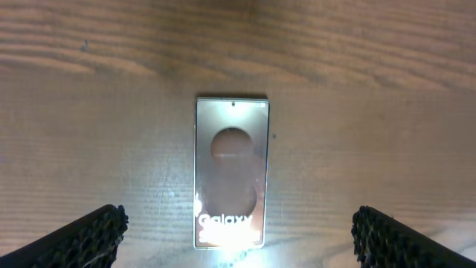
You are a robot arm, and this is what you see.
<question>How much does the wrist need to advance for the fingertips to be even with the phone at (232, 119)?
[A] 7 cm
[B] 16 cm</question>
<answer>[B] 16 cm</answer>
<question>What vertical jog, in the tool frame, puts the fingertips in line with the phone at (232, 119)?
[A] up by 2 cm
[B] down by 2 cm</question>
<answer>[B] down by 2 cm</answer>
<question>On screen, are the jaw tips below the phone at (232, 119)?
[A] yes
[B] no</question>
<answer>[A] yes</answer>
